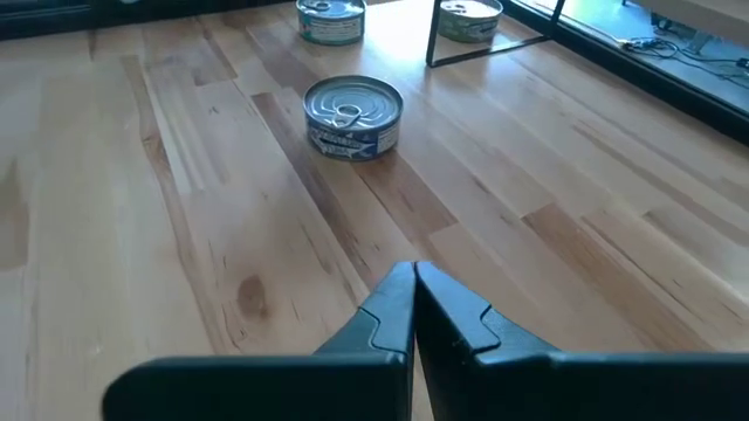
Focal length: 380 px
Query: Tell me which of the tuna can at <352, 103> and the tin at <469, 16> sits nearer to the lens. Answer in JSON.
Result: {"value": "tuna can"}
Query: Width across the tuna can at <352, 103>, please. Measure in m. Roughly is fine. Answer in JSON.
Result: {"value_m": 0.08}
